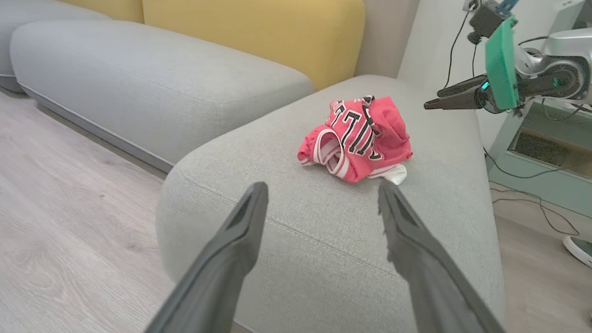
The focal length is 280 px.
<question>Before I do anything, I need to know how wide the clothing near (358, 144) is. [centimetres]</question>
<answer>about 16.1 centimetres</answer>
<question>How much distance separates the camera from the clothing near (358, 144), in centimetres?</question>
<answer>about 41.1 centimetres</answer>
